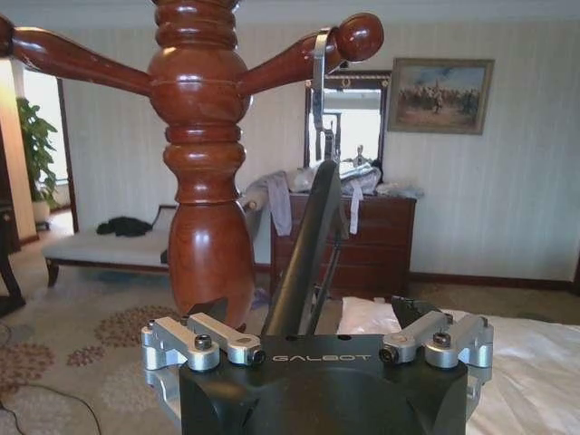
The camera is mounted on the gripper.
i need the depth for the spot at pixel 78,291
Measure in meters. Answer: 3.04 m
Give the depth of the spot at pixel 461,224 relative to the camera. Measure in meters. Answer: 3.29 m
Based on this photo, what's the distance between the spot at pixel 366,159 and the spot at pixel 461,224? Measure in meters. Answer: 1.07 m
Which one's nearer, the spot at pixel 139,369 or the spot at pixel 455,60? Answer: The spot at pixel 139,369
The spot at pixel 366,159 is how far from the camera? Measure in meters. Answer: 3.23 m
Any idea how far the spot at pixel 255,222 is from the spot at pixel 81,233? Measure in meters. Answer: 1.76 m
